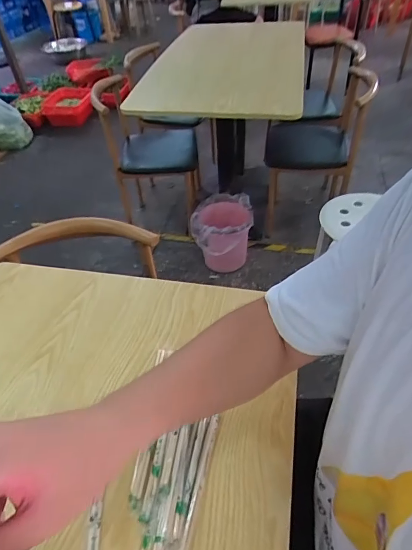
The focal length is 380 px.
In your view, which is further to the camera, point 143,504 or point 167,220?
point 167,220

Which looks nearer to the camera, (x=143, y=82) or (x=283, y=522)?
(x=283, y=522)

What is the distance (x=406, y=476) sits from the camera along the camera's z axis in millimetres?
275

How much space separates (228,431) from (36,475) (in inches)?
11.44

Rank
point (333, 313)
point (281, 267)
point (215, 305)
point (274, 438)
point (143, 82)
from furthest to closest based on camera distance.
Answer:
1. point (281, 267)
2. point (143, 82)
3. point (215, 305)
4. point (274, 438)
5. point (333, 313)

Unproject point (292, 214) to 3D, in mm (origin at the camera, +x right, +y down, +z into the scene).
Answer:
(434, -306, 1912)

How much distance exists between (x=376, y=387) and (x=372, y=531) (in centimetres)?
14.1

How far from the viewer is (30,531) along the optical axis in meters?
0.221

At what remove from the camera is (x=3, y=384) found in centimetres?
54.5

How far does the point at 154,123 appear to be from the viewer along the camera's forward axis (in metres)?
1.820

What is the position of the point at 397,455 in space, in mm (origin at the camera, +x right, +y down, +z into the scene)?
(145, 136, 287)

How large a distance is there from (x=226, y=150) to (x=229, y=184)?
0.267 m

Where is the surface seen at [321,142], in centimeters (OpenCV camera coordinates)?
(48.5, -55.8, 160.2)

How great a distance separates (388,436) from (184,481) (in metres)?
0.228

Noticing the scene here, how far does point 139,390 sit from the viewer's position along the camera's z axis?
31.7 centimetres

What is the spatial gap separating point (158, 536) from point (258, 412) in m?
0.180

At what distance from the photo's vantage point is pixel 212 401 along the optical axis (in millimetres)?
358

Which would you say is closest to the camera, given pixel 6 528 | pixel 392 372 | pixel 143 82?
pixel 6 528

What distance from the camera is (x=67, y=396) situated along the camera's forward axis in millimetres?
529

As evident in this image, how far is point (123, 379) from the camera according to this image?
544mm

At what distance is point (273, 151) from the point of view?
1582mm

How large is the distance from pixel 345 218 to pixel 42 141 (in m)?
2.152

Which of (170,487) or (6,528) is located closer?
(6,528)
